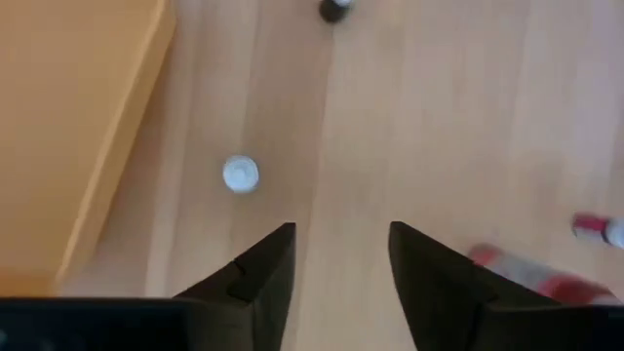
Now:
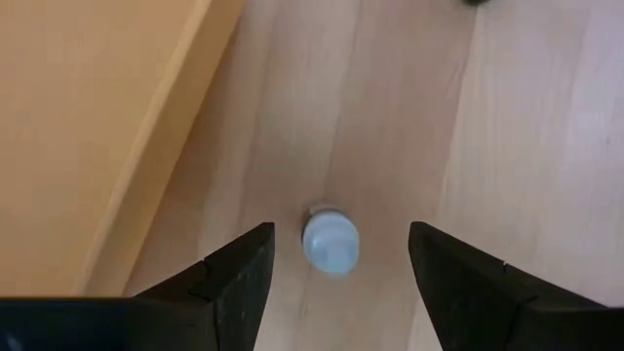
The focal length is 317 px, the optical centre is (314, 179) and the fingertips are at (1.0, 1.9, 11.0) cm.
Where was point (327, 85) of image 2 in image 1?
[237, 81]
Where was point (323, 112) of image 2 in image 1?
[236, 100]
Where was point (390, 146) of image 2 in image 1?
[283, 121]
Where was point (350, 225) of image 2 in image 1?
[255, 165]
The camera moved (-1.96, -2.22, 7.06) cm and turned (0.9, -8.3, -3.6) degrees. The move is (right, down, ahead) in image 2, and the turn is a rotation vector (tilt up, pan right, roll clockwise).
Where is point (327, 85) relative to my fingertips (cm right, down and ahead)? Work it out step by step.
Same point in image 1: (237, 81)
Lens distortion: small
Without the rotation = (237, 81) rotated by (-0.9, 8.3, 3.6) degrees = (290, 85)
Shift in x = 290 - 327 = -37 px
Pixels from centre = 290 - 314 = -24 px
Depth = (focal length × move right - pixels from centre × move ahead) / shift = (317 × (-1.96) - (-24) × 7.06) / (-37) = (-621.32 - (-169.44)) / (-37) = -451.88 / (-37) = 12.2 cm
Right of the camera = (x - centre x) × depth / focal length = (327 - 314) × 12.2 / 317 = 0.5 cm
Down from the camera = (y - centre y) × depth / focal length = (85 - 179) × 12.2 / 317 = -3.6 cm
From the fingertips = (right, down, depth) - fingertips = (0.5, -3.6, 12.2) - (1.0, 1.9, 11.0) = (-0.5, -5.5, 1.2) cm
Is that point where the fingertips would close? no
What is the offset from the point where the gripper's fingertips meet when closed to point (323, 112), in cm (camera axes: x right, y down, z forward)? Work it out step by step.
Same point in image 1: (236, 100)
Lens distortion: small
Without the rotation = (236, 100) rotated by (-0.9, 8.3, 3.6) degrees = (288, 104)
Shift in x = 288 - 323 = -35 px
Pixels from centre = 288 - 314 = -26 px
Depth = (focal length × move right - pixels from centre × move ahead) / shift = (317 × (-1.96) - (-26) × 7.06) / (-35) = (-621.32 - (-183.56)) / (-35) = -437.76 / (-35) = 12.5 cm
Right of the camera = (x - centre x) × depth / focal length = (323 - 314) × 12.5 / 317 = 0.4 cm
Down from the camera = (y - centre y) × depth / focal length = (112 - 179) × 12.5 / 317 = -2.6 cm
From the fingertips = (right, down, depth) - fingertips = (0.4, -2.6, 12.5) - (1.0, 1.9, 11.0) = (-0.6, -4.5, 1.5) cm
Is that point where the fingertips would close? no
